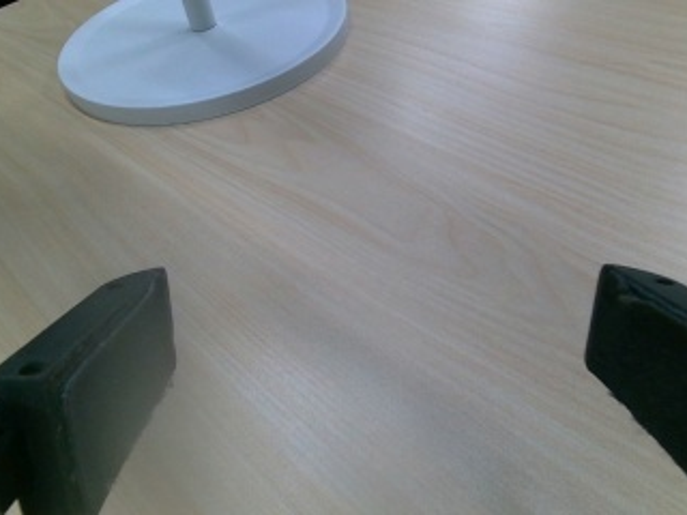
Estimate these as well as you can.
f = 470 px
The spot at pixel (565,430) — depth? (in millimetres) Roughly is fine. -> 144 millimetres
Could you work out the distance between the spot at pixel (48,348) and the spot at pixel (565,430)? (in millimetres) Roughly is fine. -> 142 millimetres
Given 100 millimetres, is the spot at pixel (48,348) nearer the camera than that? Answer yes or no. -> yes
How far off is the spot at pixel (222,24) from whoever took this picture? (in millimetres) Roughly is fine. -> 333 millimetres
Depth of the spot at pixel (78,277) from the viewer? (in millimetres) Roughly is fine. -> 206 millimetres
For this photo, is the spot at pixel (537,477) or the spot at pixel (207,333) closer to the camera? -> the spot at pixel (537,477)
